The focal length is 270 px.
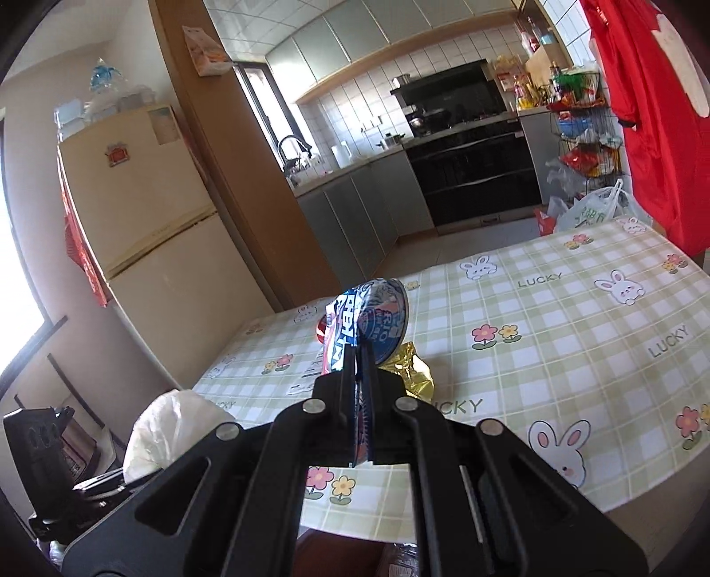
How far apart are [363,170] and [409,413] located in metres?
2.05

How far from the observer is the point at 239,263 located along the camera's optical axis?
92.9cm

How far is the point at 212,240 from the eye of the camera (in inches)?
33.13

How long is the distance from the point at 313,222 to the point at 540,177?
1.59 metres

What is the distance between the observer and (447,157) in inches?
70.14

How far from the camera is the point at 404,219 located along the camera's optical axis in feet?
7.24

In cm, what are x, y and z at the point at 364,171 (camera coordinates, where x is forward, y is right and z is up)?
(195.4, 6.8, 86.1)

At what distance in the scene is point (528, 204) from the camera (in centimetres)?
170.2

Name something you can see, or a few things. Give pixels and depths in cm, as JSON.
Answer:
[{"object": "paper slip", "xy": [305, 377], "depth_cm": 49.0}, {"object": "cream fridge", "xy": [147, 213], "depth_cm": 64.1}, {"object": "gold foil wrapper", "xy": [410, 372], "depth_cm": 35.8}, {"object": "wooden pillar", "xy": [236, 150], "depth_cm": 88.8}, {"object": "table", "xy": [576, 338], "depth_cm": 28.3}]

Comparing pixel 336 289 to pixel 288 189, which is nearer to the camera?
pixel 288 189

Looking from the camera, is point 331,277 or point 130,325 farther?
point 331,277

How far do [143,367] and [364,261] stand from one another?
1.46 meters

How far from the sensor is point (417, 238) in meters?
2.24

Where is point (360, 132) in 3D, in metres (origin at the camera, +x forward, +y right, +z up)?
(2.442, 0.054, 1.529)

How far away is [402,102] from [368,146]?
0.60 meters

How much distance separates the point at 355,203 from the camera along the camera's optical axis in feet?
5.82

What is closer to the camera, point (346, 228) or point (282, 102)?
point (346, 228)

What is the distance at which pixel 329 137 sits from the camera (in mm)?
2599
